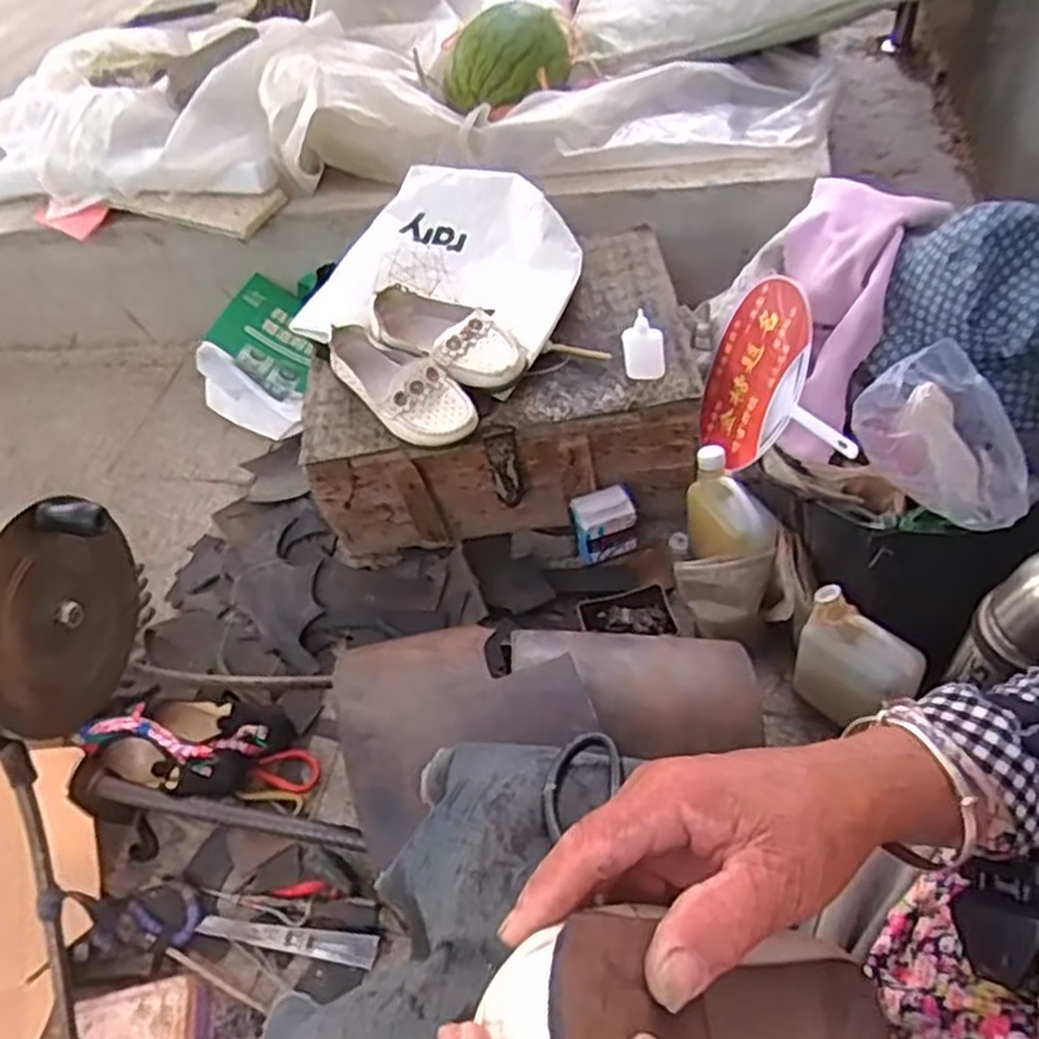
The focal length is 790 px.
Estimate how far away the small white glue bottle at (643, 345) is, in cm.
87.2
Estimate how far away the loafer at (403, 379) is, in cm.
92.7
